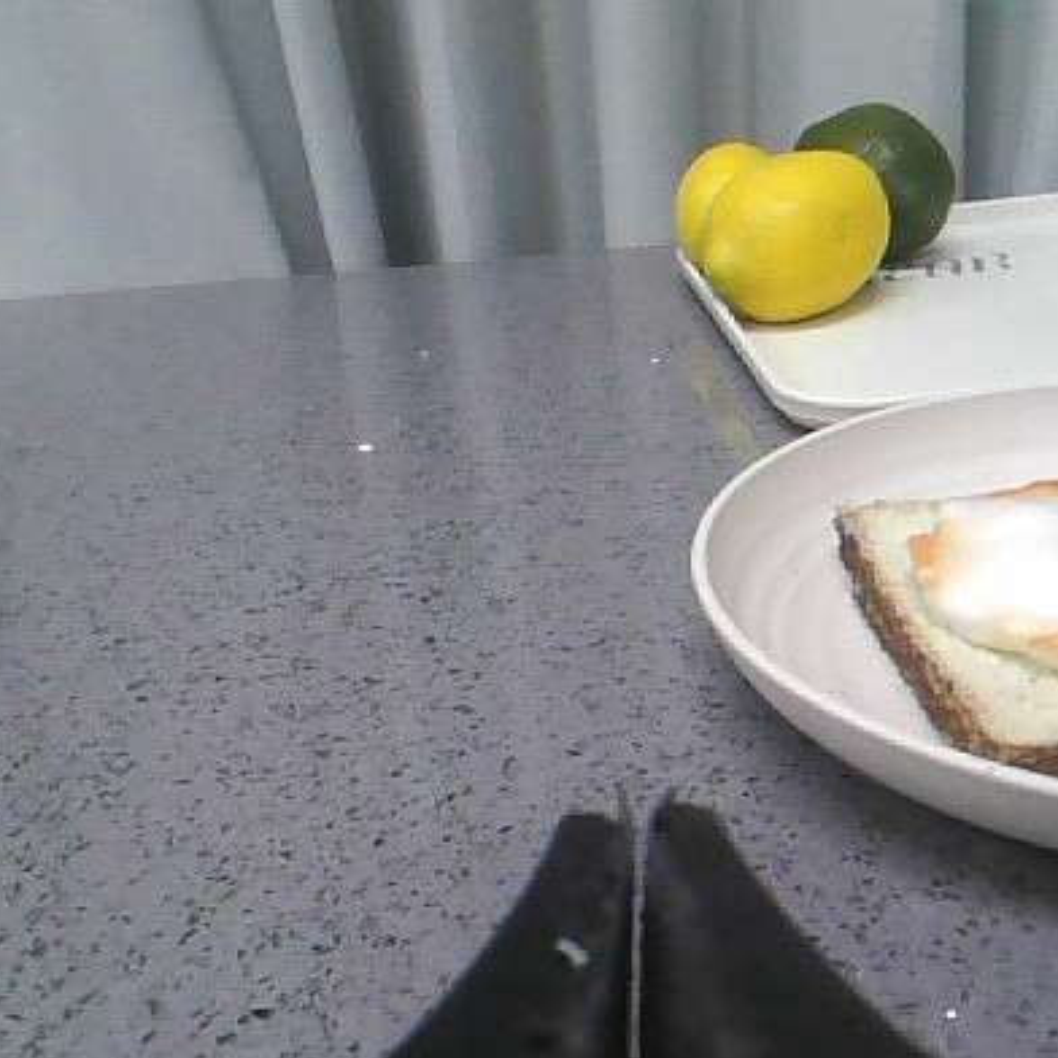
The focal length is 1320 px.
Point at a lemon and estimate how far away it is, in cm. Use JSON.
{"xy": [797, 230], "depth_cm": 49.8}
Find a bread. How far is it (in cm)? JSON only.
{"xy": [1008, 708], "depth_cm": 23.8}
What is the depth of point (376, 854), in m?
0.244
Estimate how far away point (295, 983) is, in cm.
21.5
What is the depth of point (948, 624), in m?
0.262
